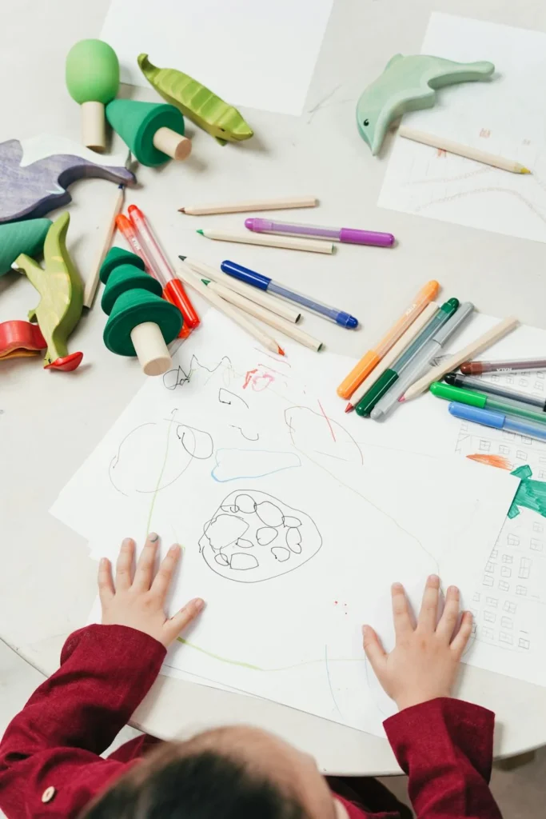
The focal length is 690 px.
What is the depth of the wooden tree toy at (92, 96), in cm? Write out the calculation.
Edge pixels: (92, 39), (92, 150)
Real size across the line of sight ≈ 13.3 cm
Size in the image = 150 - 39 = 111 px
Distance from the camera = focal length * real size / size in the image = 690 * 13.3 / 111 = 82.7 cm
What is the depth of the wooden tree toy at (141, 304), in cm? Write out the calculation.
Edge pixels: (140, 258), (144, 372)
Real size across the line of sight ≈ 11.2 cm
Size in the image = sqrt((144 - 140)^2 + (372 - 258)^2) = 114 px
Distance from the camera = focal length * real size / size in the image = 690 * 11.2 / 114 = 67.8 cm
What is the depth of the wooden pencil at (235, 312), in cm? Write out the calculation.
Edge pixels: (177, 268), (283, 353)
Real size across the line of sight ≈ 14.2 cm
Size in the image = sqrt((283 - 177)^2 + (353 - 268)^2) = 136 px
Distance from the camera = focal length * real size / size in the image = 690 * 14.2 / 136 = 72.0 cm
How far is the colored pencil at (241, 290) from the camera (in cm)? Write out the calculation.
Edge pixels: (179, 256), (300, 319)
Real size across the line of sight ≈ 14.5 cm
Size in the image = sqrt((300 - 179)^2 + (319 - 256)^2) = 136 px
Distance from the camera = focal length * real size / size in the image = 690 * 14.5 / 136 = 73.6 cm
